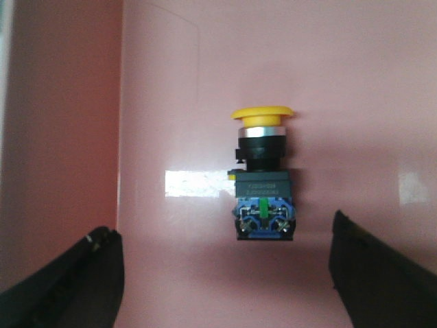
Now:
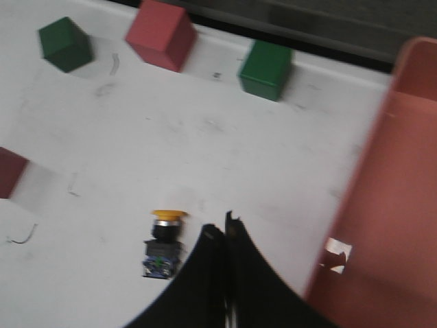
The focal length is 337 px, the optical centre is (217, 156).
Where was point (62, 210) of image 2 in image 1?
out of view
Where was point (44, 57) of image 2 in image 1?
out of view
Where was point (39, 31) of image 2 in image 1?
out of view
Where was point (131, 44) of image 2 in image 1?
out of view
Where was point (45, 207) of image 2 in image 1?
out of view
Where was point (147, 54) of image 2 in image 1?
out of view
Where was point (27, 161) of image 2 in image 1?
out of view
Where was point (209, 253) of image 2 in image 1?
on the gripper
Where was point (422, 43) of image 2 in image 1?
out of view
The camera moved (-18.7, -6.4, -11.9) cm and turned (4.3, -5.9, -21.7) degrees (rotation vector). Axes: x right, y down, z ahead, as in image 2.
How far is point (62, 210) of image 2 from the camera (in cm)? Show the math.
Match in image 1: out of view, so can't triangulate
Estimated depth ~ 45.5 cm
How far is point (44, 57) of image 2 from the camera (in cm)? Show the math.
Match in image 1: out of view, so can't triangulate
Estimated depth ~ 45.7 cm
